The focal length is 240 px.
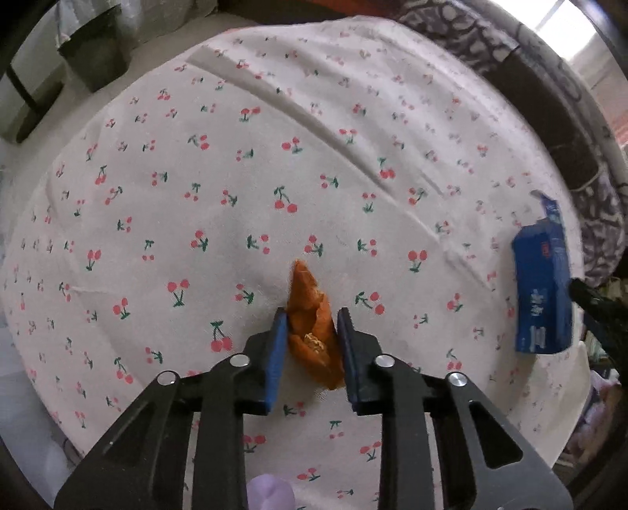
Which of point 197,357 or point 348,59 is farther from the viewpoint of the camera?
point 348,59

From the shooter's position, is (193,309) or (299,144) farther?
(299,144)

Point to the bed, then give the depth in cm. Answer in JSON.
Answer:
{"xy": [196, 177], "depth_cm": 12.9}

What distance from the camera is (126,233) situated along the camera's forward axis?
114 mm

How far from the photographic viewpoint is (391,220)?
0.142 meters

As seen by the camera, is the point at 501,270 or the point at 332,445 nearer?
the point at 332,445

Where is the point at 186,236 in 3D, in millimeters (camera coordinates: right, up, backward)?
(-70, 11, -120)

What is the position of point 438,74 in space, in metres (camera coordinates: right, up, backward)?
(0.140, 0.204, -0.186)

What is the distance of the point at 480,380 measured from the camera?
0.128m

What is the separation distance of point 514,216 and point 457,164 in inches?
3.00

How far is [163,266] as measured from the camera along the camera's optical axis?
0.115 metres

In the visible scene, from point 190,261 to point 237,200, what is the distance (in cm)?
4.2

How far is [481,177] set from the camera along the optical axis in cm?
16.4

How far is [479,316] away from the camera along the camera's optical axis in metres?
0.138

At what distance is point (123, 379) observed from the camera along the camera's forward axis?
95 millimetres

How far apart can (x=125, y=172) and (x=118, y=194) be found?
0.057ft

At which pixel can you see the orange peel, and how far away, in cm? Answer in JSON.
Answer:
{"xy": [312, 328], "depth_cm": 10.5}

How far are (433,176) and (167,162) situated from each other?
0.183 meters

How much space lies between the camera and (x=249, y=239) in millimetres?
126
